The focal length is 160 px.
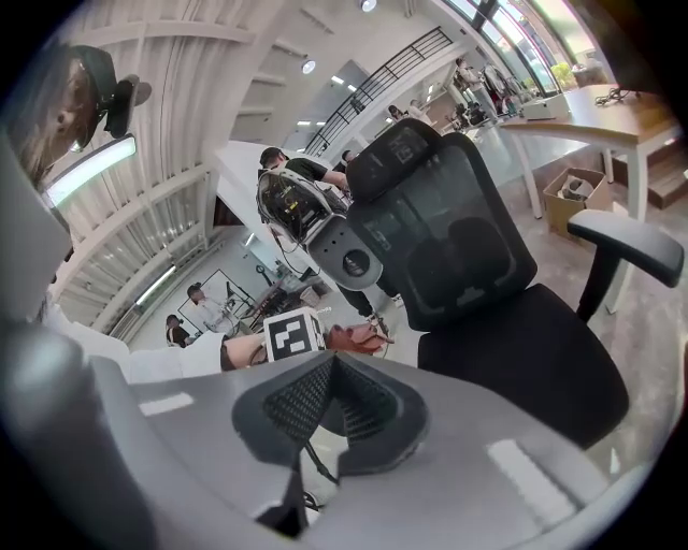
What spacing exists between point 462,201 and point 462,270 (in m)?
0.22

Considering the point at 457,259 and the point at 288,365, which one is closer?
the point at 288,365

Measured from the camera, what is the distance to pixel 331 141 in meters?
5.12

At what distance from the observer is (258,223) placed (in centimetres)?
241.3

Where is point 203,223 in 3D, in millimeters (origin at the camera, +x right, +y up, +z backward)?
(-2999, 1049, -2852)

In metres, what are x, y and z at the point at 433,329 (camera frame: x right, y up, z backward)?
(0.349, -0.215, -0.531)

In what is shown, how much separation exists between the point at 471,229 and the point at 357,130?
20.714 ft

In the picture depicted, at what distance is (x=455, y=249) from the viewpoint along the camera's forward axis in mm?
441

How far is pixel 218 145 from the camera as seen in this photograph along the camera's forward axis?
154.0cm

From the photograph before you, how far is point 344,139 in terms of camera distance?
4.88 metres

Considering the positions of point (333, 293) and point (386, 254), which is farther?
point (333, 293)

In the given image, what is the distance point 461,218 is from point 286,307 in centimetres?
313.8

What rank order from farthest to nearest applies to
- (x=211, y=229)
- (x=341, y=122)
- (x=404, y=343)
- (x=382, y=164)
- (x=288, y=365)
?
(x=341, y=122), (x=211, y=229), (x=404, y=343), (x=382, y=164), (x=288, y=365)

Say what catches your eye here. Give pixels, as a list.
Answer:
- mesh backrest (440, 227)

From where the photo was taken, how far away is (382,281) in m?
1.25

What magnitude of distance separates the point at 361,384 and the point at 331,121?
23.773ft

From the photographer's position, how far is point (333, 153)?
5334mm

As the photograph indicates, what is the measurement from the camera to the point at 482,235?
0.39m
